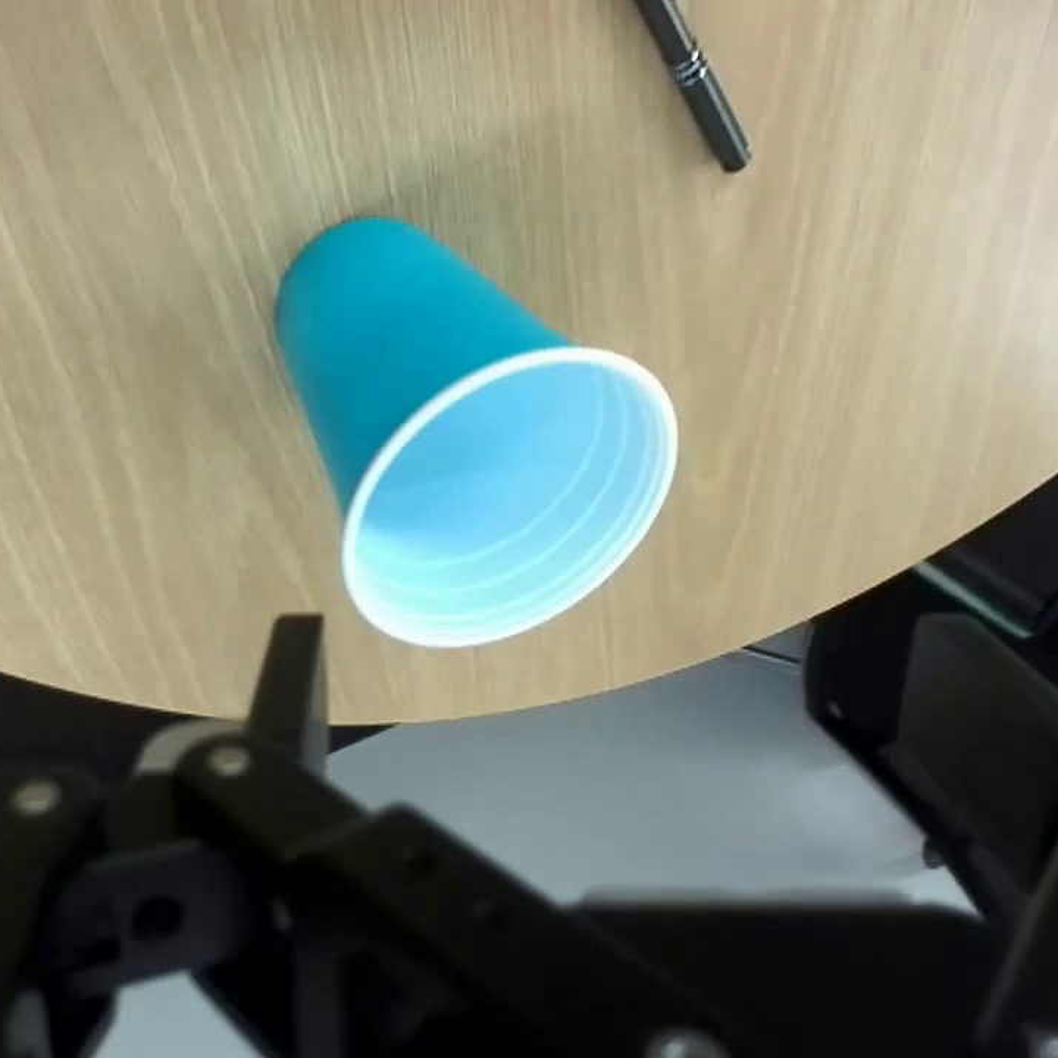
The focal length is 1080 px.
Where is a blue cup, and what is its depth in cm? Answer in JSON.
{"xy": [491, 428], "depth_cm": 33.4}
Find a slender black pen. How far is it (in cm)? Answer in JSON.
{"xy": [692, 75], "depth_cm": 34.9}
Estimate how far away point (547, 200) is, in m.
0.368
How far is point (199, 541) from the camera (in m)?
0.404
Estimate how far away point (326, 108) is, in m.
0.318
